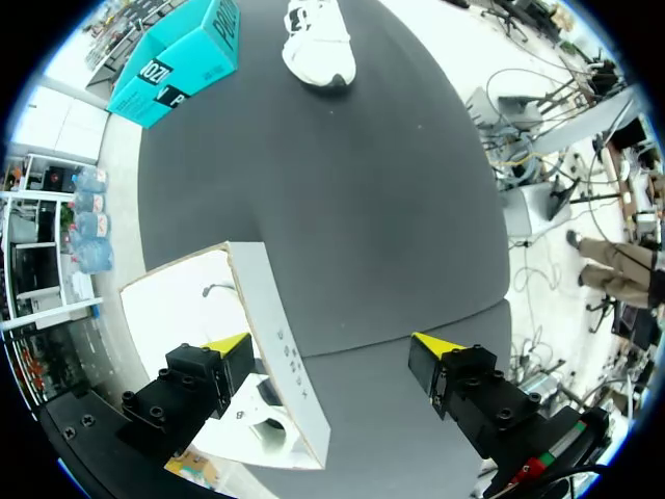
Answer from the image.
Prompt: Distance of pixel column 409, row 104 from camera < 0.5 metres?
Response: Yes.

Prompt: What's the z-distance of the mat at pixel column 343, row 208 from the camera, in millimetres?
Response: 306

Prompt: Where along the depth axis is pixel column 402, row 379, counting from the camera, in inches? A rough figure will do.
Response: 12

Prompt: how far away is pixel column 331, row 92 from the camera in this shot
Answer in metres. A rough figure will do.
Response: 0.30

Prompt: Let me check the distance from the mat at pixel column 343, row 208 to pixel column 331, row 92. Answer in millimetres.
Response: 211

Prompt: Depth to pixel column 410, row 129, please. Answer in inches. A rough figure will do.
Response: 11

